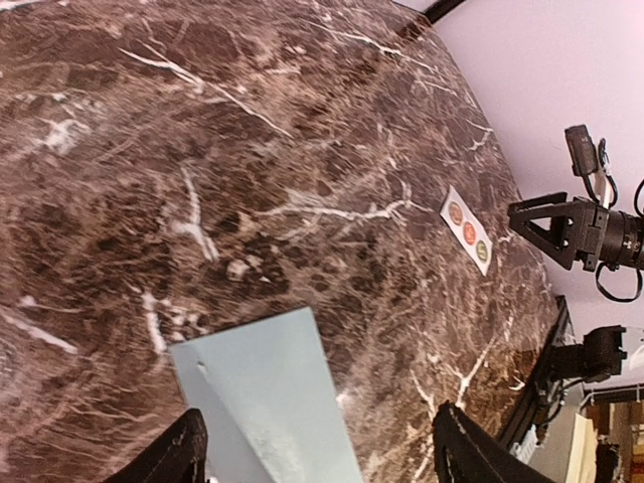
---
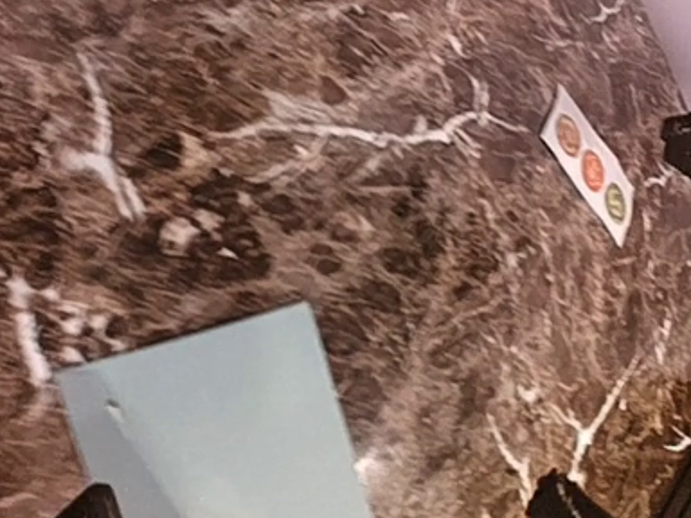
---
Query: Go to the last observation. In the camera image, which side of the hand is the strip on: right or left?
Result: Right.
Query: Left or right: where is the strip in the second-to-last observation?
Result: Right.
